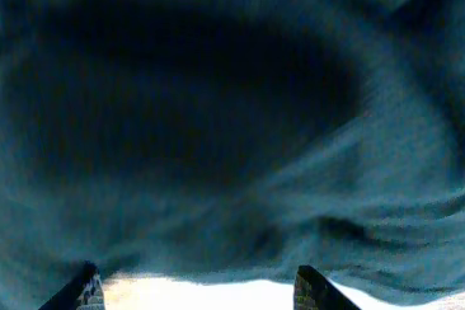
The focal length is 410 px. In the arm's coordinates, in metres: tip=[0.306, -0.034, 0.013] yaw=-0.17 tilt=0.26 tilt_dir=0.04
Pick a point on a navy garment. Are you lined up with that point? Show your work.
Navy garment: at (247, 95)
Spot straight below the gripper: (178, 235)
Offset right in the image ≈ 0.018 m
Offset up in the image ≈ 0.040 m
Image right, in the arm's axes = (cos(yaw), sin(yaw)) = (cos(-0.17), sin(-0.17)) = (0.986, -0.169)
Image up, in the arm's axes = (-sin(yaw), cos(yaw)) = (0.169, 0.986)
Move = offset right * image right + offset up * image up = 0.018 * (0.986, -0.169) + 0.040 * (0.169, 0.986) = (0.025, 0.036) m
Goal = tip + move = (0.306, -0.034) + (0.025, 0.036) = (0.331, 0.002) m
Distance to move = sqrt(0.025^2 + 0.036^2) = 0.044 m
Lined up (within 0.02 m)? 0.044 >= 0.02, so no
